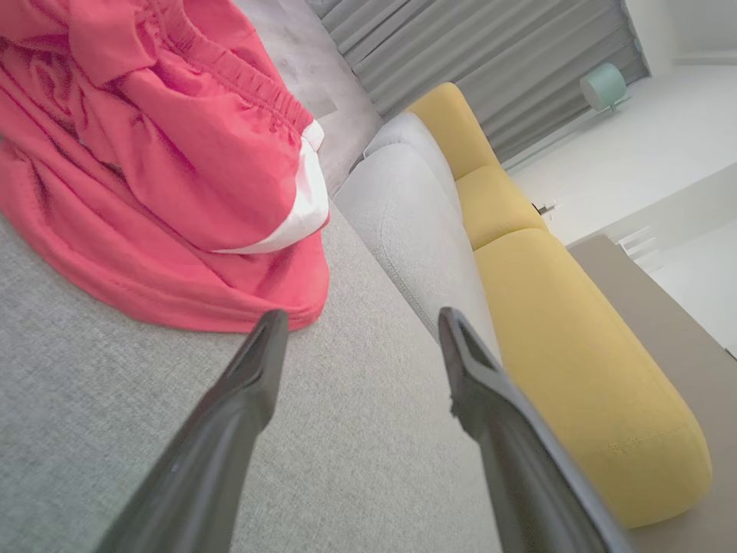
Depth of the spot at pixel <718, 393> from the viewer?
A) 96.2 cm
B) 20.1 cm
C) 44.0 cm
A) 96.2 cm
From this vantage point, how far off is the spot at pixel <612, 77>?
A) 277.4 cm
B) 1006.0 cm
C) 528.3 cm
A) 277.4 cm
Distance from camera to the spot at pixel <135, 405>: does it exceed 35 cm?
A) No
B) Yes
A) No
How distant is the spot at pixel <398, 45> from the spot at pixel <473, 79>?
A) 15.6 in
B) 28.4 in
B) 28.4 in
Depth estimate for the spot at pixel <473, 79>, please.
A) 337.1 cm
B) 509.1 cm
A) 337.1 cm
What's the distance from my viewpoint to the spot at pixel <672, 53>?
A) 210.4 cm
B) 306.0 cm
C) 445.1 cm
B) 306.0 cm
